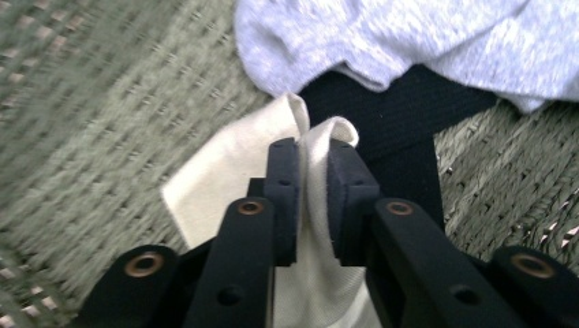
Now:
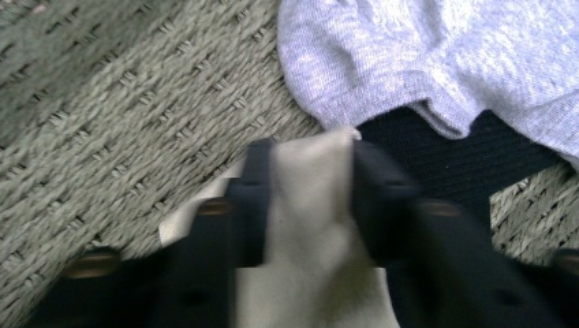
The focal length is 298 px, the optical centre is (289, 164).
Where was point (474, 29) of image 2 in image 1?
[389, 1]
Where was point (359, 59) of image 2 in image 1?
[289, 41]
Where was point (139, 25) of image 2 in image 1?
[139, 49]
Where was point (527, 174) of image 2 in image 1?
[465, 115]
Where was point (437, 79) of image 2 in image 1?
[359, 46]
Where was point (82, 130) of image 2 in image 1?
[108, 129]
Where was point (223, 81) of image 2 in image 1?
[201, 79]
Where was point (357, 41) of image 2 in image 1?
[285, 29]
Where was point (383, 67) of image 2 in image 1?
[308, 44]
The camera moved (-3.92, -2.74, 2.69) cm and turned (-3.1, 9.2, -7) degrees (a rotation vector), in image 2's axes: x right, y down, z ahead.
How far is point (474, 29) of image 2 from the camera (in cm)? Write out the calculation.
Match in image 1: (389, 1)
Lens distortion: small
Without the rotation = (389, 1) rotated by (3.1, -9.2, 7) degrees = (360, -2)
Shift in x = 360 − 474 = -114 px
Pixels from centre = 360 − 289 = 71 px
Depth = (focal length × move right − pixels from centre × move ahead) / shift = (298 × (-3.92) − 71 × 2.69) / (-114) = (-1168.16 − 190.99) / (-114) = -1359.15 / (-114) = 11.9 cm
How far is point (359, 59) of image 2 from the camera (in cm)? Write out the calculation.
Match in image 1: (289, 41)
Lens distortion: small
Without the rotation = (289, 41) rotated by (3.1, -9.2, 7) degrees = (257, 18)
Shift in x = 257 − 359 = -102 px
Pixels from centre = 257 − 289 = -32 px
Depth = (focal length × move right − pixels from centre × move ahead) / shift = (298 × (-3.92) − (-32) × 2.69) / (-102) = (-1168.16 − (-86.08)) / (-102) = -1082.08 / (-102) = 10.6 cm
